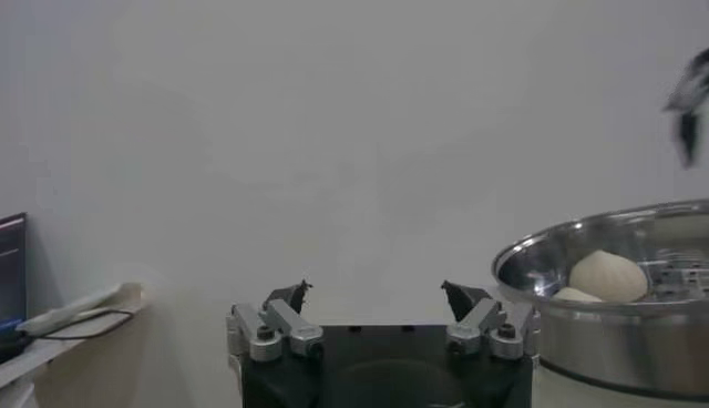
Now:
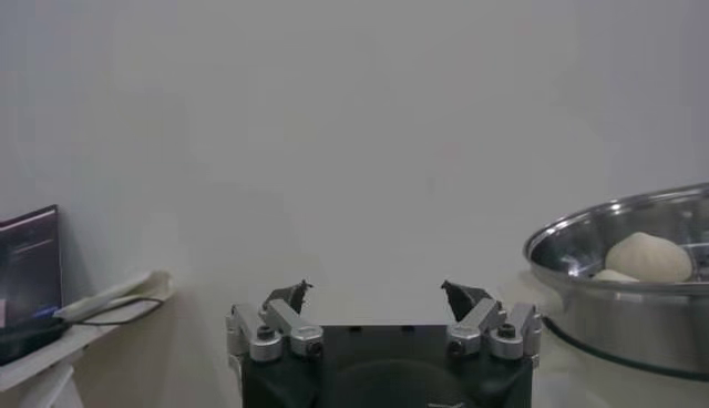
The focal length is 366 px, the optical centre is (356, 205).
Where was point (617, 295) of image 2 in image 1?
[577, 314]
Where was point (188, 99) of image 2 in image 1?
[166, 108]
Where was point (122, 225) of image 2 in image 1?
[93, 235]
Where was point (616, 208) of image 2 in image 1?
[579, 227]
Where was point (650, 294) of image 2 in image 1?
[608, 313]
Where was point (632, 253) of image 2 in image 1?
[594, 270]
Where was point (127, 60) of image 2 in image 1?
[104, 67]
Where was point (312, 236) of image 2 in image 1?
[289, 249]
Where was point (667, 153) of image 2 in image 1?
[630, 173]
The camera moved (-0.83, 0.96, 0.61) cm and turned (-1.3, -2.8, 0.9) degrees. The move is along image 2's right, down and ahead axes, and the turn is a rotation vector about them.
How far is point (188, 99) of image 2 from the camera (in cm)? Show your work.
Same point in image 1: (166, 108)
Lens distortion: small
Corrected for the turn = (166, 108) rotated by (1.3, 2.8, -0.9) degrees = (186, 104)
Shift in y = 104 − 99 = 5 px, too small to triangulate
Depth ≈ 70.3 cm
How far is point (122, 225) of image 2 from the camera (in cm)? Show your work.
Same point in image 1: (93, 235)
Lens distortion: small
Corrected for the turn = (93, 235) rotated by (1.3, 2.8, -0.9) degrees = (120, 230)
Shift in y = 230 − 225 = 5 px, too small to triangulate
Depth ≈ 75.7 cm
